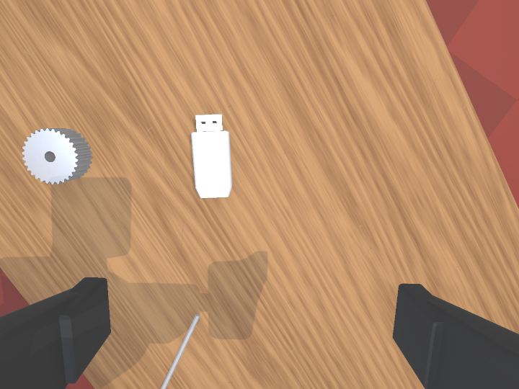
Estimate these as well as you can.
**Question:** Along the gripper's forward direction, how far do the fingertips have left to the gear?
[A] 17.5cm
[B] 8.7cm
[C] 2.2cm
[D] 4.3cm
**Answer:** B

**Question:** Is the driver bit within a radius of 34cm around the gripper fingertips?
[A] No
[B] Yes
**Answer:** B

**Question:** In the picture from the camera on the wrist, what's the up/down difference between the plug and the gripper's direction line?
[A] up by 3.5cm
[B] down by 3.5cm
**Answer:** A

**Question:** Is the gripper currently to the right of the gear, so that it must move left?
[A] Yes
[B] No
**Answer:** A

**Question:** fingers -> the spot at pixel x=484, y=132: lateral, vertical, depth?
[A] right by 12.8cm, down by 4.8cm, forward by 10.0cm
[B] right by 12.8cm, up by 4.8cm, forward by 10.0cm
[C] left by 12.8cm, up by 4.8cm, forward by 10.0cm
[D] left by 12.8cm, down by 4.8cm, forward by 10.0cm
**Answer:** B

**Question:** tcp to the plug along the approach axis, how far
[A] 9.5cm
[B] 6.0cm
[C] 2.4cm
[D] 3.8cm
**Answer:** A

**Question:** Is the plug right of the gripper or left of it?
[A] right
[B] left
**Answer:** B

**Question:** Which direction and how far sideways to align the fingertips with the spot at pixel x=279, y=223 (centimetres)?
**Answer:** Right by 1.4cm.

